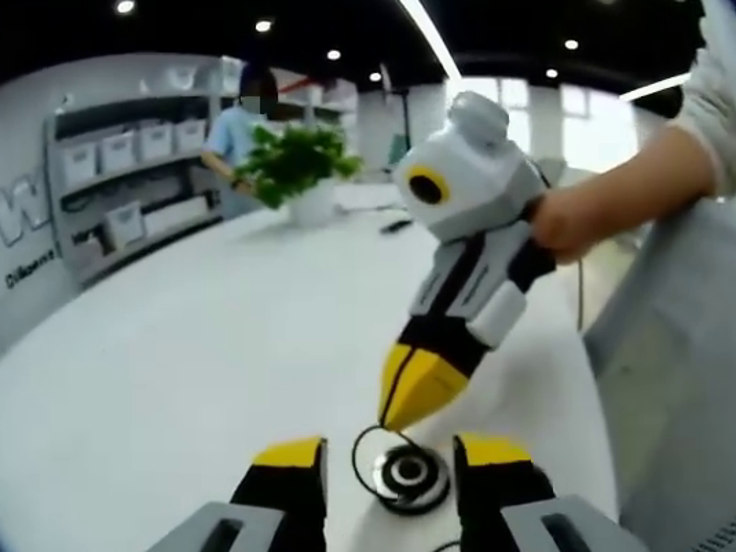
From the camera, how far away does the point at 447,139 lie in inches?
5.70

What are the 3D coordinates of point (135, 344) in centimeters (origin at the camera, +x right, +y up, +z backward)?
(-33.0, -8.6, -30.6)

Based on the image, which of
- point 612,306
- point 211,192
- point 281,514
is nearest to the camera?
point 281,514

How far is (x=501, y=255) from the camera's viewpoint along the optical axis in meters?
0.14

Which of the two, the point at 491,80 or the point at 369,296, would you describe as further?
the point at 491,80

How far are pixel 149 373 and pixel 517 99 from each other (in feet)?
16.89

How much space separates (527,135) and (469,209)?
481.4 cm

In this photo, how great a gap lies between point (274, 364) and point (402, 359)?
0.15 meters

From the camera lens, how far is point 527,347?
0.24 m

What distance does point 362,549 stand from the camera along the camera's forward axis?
10.0cm

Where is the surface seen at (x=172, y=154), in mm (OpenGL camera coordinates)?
(-1445, 925, -1673)

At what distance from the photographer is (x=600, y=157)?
3241 mm

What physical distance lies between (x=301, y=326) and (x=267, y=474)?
0.25 meters

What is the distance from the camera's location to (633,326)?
185 mm

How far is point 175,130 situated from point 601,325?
250.0 cm

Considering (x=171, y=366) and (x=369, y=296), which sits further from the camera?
(x=369, y=296)

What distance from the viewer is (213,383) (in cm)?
23.4

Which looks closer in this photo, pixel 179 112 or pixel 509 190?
pixel 509 190

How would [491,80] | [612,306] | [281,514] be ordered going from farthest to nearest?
[491,80] > [612,306] > [281,514]

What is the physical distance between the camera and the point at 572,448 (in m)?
0.13

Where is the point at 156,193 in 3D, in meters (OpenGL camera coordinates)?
(-1.922, 0.791, -2.066)

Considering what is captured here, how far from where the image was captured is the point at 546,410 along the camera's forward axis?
16.9 cm

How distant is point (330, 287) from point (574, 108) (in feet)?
16.73
